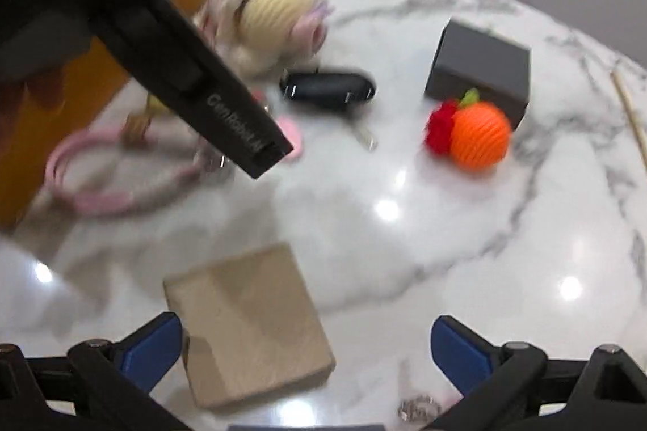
The actual length of the black key fob at pixel (338, 91) is close to 6.3 cm.
Along the camera's viewing axis, the knitted fruit at pixel (480, 139) is 23.9 cm out.
